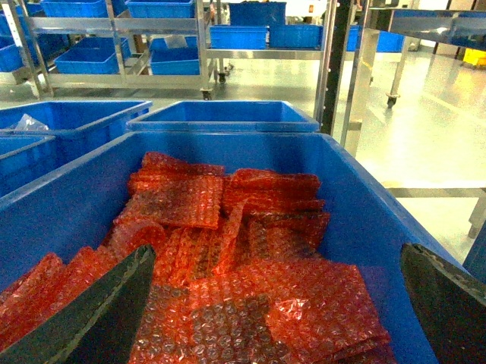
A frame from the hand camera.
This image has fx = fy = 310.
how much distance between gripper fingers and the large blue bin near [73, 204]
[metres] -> 0.315 metres
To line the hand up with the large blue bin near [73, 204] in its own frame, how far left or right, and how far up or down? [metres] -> left 0.208 metres, then down 0.115 metres
